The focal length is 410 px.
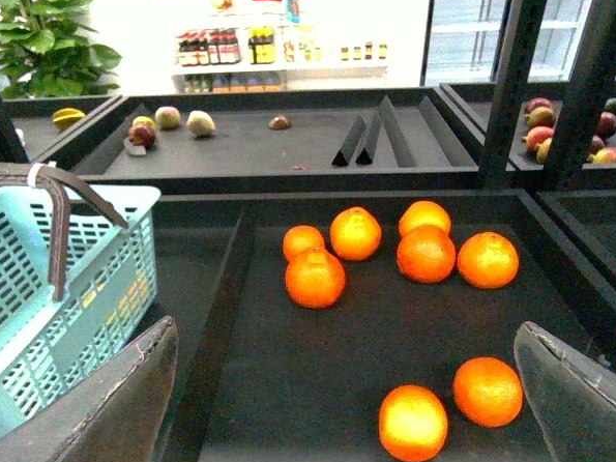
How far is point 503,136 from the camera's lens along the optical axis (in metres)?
0.840

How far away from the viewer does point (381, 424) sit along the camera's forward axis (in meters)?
0.462

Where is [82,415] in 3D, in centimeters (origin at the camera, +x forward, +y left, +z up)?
(6.6, 3.7, -3.0)

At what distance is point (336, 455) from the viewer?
476 mm

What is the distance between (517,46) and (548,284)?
427 mm

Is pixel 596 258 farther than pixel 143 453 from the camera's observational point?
Yes

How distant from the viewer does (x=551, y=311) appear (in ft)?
2.132

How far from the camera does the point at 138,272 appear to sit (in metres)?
0.620

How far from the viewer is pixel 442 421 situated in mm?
447

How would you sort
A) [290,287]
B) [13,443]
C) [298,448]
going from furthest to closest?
[290,287], [298,448], [13,443]

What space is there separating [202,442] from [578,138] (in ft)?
2.765

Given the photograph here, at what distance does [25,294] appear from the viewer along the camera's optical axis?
67.1 centimetres

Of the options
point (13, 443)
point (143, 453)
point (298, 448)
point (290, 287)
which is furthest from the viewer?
point (290, 287)

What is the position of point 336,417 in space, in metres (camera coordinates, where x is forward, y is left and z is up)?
(0.519, -0.037, -0.239)

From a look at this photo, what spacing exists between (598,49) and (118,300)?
2.812ft

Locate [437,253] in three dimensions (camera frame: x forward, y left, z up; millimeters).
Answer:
(684, -216, -37)

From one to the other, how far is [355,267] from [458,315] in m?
0.200

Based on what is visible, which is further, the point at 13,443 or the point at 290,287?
the point at 290,287

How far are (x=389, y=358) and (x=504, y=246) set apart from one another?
0.913ft

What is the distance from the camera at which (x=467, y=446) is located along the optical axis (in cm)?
46.6

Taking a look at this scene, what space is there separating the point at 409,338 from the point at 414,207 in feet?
0.911

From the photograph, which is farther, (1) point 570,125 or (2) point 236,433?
(1) point 570,125

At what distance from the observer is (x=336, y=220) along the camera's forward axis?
793 mm
